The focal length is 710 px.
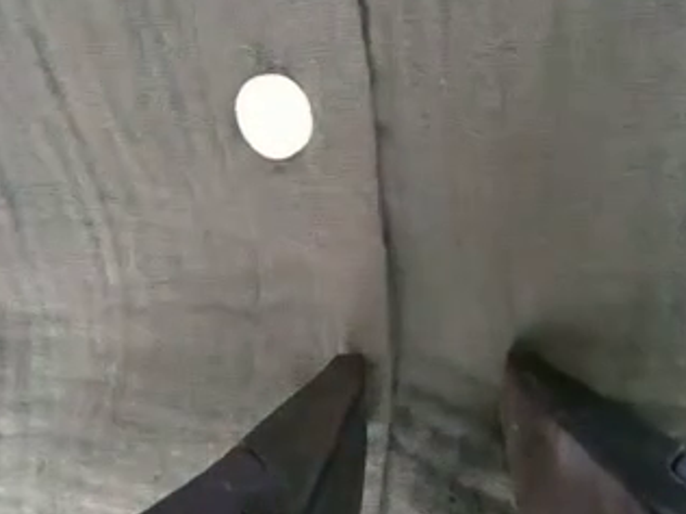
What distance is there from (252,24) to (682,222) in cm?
6.9

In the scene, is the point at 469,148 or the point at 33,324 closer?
the point at 469,148

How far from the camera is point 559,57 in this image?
0.304ft

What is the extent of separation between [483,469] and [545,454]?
32 mm

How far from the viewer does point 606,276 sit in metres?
0.099

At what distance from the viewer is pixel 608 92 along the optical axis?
9.2 centimetres

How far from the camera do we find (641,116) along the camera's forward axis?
0.299 feet

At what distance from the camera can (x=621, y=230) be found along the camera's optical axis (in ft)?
0.316

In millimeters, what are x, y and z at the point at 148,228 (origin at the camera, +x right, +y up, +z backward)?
(-36, 5, -132)

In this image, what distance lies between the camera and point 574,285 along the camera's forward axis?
3.97 inches

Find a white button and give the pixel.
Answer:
(274, 116)

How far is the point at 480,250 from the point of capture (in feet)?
0.346

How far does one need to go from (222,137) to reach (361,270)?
0.106 ft

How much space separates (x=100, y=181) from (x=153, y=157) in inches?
0.53

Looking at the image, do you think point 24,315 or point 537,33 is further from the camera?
point 24,315

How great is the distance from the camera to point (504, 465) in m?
0.113

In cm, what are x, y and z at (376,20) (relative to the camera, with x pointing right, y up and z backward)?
(0.5, 3.4, -10.1)
